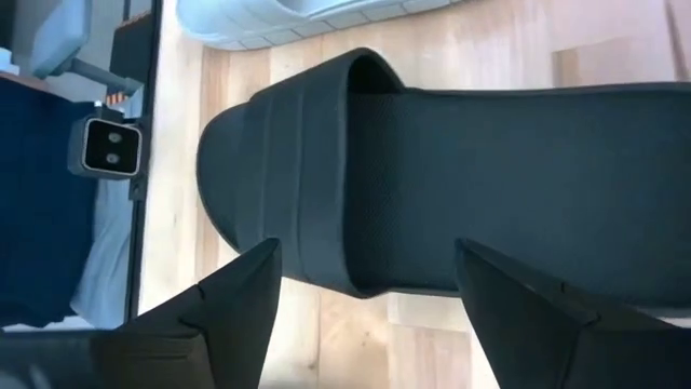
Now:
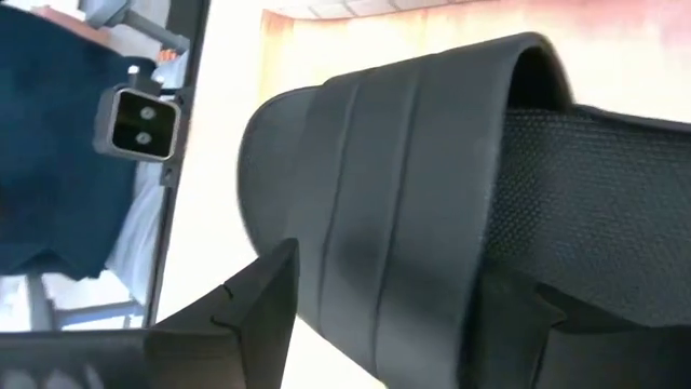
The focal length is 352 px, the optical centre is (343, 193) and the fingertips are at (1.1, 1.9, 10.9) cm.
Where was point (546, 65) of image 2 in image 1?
[378, 65]
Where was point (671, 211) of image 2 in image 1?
[481, 151]
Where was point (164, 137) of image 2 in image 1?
[130, 157]
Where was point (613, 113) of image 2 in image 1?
[428, 90]
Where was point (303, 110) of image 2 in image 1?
[241, 120]
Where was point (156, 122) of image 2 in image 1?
[122, 145]
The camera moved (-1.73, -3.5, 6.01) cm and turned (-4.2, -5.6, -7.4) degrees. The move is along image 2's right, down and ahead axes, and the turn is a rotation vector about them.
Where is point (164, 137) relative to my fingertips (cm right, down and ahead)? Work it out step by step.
In image 1: (130, 157)
Lens distortion: small
With the camera's turn undone = (130, 157) rotated by (4.2, 5.6, 7.4) degrees = (180, 109)
Shift in y = 109 - 137 = -28 px
Pixels from centre = 109 - 193 = -84 px
Depth = (focal length * move down - pixels from centre * move ahead) / shift = (352 * (-3.5) - (-84) * 6.01) / (-28) = (-1232 - (-504.84)) / (-28) = -727.16 / (-28) = 26.0 cm
Right of the camera = (x - centre x) * depth / focal length = (164 - 343) * 26.0 / 352 = -13.2 cm
Down from the camera = (y - centre y) * depth / focal length = (137 - 193) * 26.0 / 352 = -4.1 cm
Offset = (right, down, depth) - fingertips = (-13.2, -4.1, 26.0) - (1.1, 1.9, 10.9) = (-14.3, -6.0, 15.1) cm
Between the fingers? no
